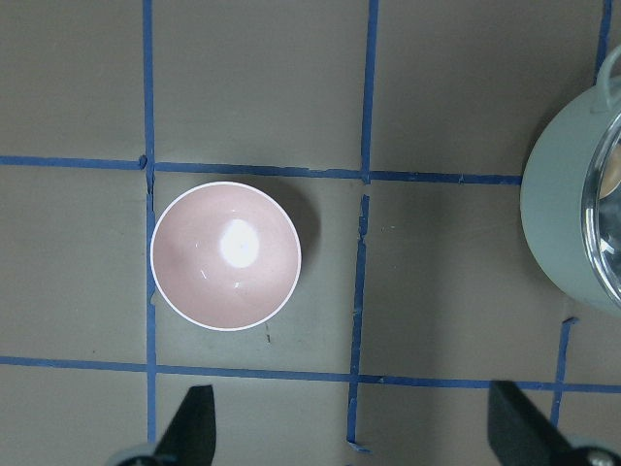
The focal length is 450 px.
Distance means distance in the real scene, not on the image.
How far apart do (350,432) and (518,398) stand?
45.2 cm

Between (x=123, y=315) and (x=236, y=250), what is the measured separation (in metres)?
0.157

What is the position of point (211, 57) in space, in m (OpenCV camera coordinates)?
(-0.112, -0.188, 0.484)

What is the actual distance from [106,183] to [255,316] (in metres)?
0.228

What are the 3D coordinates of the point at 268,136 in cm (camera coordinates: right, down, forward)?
(-5.1, -10.5, 49.4)

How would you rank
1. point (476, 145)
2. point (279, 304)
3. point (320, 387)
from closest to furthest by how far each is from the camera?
point (279, 304)
point (476, 145)
point (320, 387)

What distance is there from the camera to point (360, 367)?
1.734 feet

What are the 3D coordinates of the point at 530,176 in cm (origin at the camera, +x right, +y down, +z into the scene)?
(21.9, -5.7, 45.6)

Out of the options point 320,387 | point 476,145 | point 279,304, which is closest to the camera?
point 279,304

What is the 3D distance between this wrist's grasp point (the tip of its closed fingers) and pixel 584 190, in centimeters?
31.1

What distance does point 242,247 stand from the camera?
1.668 feet

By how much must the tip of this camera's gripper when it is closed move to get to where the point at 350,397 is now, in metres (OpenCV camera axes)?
(0.031, 0.138, 0.373)

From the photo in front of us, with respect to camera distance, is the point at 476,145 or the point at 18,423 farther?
the point at 18,423

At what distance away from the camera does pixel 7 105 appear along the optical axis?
0.496m

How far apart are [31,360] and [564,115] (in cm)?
65.0

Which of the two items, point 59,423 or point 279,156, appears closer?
point 279,156

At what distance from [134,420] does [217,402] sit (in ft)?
0.348

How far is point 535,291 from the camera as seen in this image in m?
0.510

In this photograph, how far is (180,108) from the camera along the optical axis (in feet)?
1.615

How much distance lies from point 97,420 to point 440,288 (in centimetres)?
44.2

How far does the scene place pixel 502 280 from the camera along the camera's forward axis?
509 millimetres

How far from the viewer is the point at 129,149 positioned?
50.0 centimetres

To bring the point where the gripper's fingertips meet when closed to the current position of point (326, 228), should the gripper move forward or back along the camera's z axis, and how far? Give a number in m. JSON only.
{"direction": "forward", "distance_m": 0.346}

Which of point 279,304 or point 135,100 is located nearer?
point 279,304

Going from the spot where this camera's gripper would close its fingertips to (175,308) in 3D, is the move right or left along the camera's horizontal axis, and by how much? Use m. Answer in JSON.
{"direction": "left", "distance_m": 0.155}

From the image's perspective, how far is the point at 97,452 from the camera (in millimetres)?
552

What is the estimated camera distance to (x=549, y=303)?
511 mm
